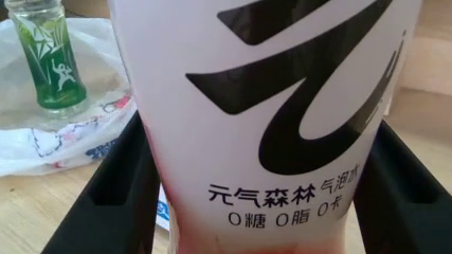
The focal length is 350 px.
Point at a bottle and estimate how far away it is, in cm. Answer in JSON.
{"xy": [34, 6], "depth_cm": 44.6}
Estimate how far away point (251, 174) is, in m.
0.074
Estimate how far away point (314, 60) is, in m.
0.060
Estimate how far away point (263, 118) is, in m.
0.066
